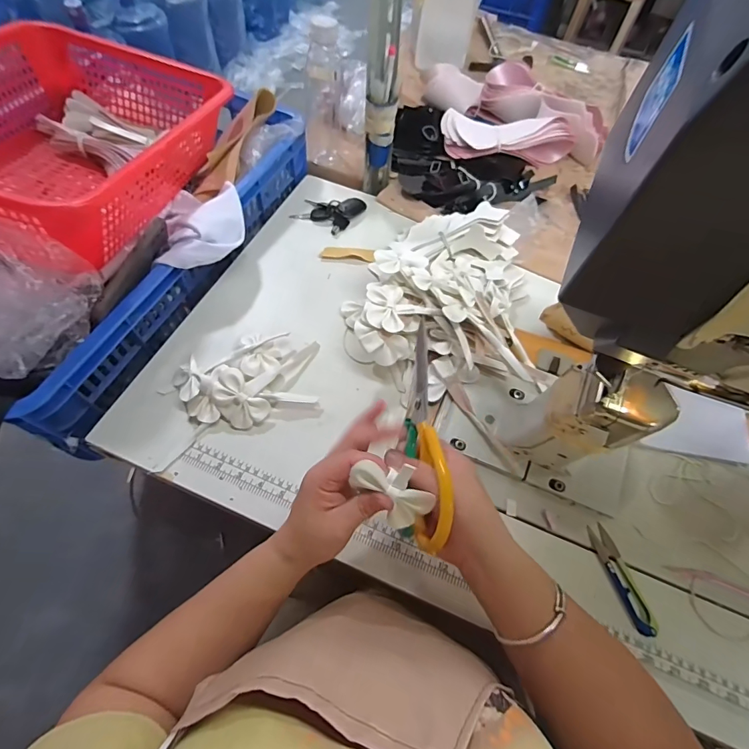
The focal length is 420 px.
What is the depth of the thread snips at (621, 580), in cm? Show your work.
Edges: (591, 527), (649, 637)
Actual size ≈ 12.7 cm
Size in pixels = √((649 - 591)² + (637 - 527)²) = 124 px
Depth = focal length · actual size / size in pixels = 420 · 12.7 / 124 = 43.0 cm
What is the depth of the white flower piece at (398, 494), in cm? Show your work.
Edges: (360, 460), (420, 519)
Actual size ≈ 6.7 cm
Size in pixels = √((420 - 360)² + (519 - 460)²) = 84 px
Depth = focal length · actual size / size in pixels = 420 · 6.7 / 84 = 33.5 cm
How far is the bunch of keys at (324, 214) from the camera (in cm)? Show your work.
Edges: (290, 217), (362, 213)
Actual size ≈ 11.5 cm
Size in pixels = √((362 - 290)² + (217 - 213)²) = 72 px
Depth = focal length · actual size / size in pixels = 420 · 11.5 / 72 = 67.1 cm
